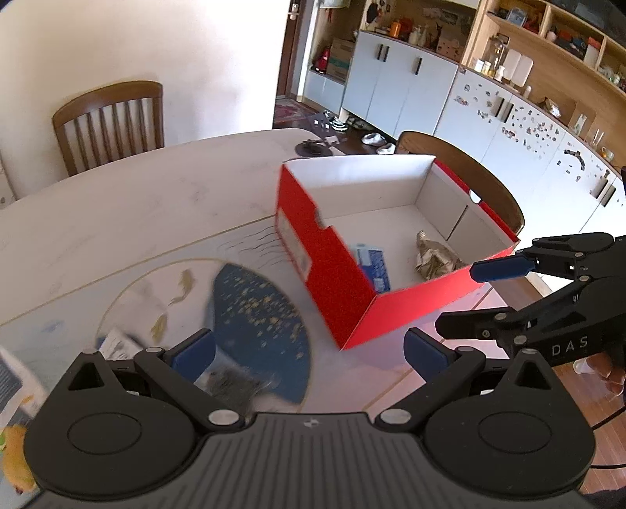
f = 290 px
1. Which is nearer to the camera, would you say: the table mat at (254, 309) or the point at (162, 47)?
table mat at (254, 309)
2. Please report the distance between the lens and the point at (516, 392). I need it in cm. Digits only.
5.8
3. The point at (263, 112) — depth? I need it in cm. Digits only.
131.1
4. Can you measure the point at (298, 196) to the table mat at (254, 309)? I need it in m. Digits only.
0.139
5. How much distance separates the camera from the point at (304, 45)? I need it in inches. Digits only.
97.0
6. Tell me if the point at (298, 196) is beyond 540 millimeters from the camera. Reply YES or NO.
NO.
